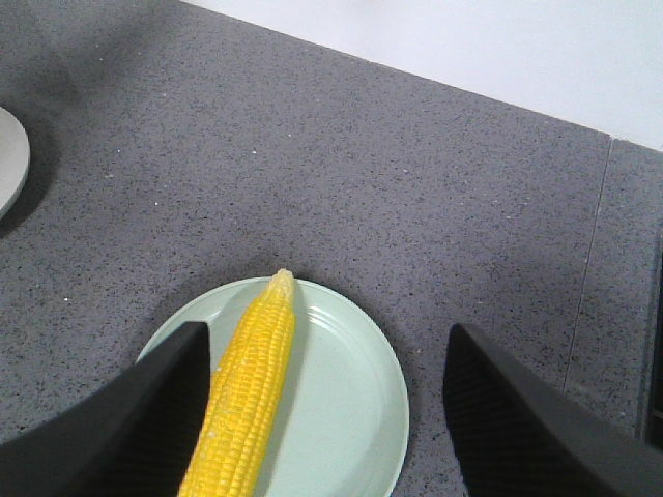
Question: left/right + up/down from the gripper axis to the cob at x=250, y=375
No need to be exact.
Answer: Left 5 cm / down 13 cm

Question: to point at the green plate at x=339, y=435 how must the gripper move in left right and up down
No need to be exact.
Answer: Right 1 cm / down 18 cm

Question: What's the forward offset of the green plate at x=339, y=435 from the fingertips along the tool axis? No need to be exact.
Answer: 17 cm

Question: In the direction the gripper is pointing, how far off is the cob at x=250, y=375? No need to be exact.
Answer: 17 cm

